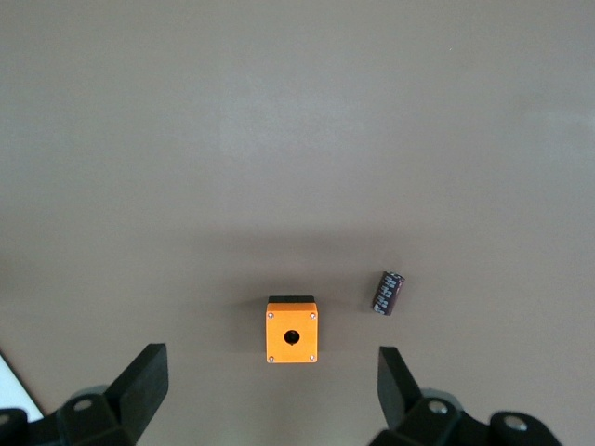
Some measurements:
Q: How far past the fingertips, in the pointing direction, is the orange box located at (293, 331)?
A: 0.202 meters
B: 0.342 meters
A: B
Q: How big is the sideways gap from the hand to the orange box located at (293, 331), and which way, in meters?
A: 0.005 meters to the right
